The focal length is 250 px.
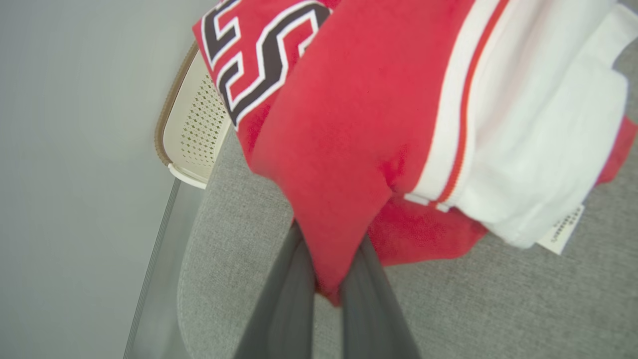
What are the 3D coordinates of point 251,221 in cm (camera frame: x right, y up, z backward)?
(-4.2, -3.1, -15.4)

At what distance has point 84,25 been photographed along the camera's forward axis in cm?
29.0

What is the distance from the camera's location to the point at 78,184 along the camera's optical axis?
326 millimetres

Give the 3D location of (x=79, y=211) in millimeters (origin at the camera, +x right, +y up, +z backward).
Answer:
(-342, -58, -334)

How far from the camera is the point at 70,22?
27.5 cm

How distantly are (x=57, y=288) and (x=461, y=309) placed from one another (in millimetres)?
500

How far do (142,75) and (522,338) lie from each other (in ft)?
1.705

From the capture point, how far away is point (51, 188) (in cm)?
29.6

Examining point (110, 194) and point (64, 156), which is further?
point (110, 194)

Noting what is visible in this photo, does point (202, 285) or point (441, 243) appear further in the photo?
point (202, 285)

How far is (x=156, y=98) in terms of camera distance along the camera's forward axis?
16.21 inches

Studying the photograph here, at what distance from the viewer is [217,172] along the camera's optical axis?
0.591 feet

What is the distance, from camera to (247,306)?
5.73 inches

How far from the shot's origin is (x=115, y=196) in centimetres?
38.1

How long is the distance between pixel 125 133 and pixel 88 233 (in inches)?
6.32

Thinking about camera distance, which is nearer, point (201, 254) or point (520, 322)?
point (520, 322)

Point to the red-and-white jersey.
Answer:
(348, 125)

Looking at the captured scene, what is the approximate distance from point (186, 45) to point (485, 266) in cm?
54.1
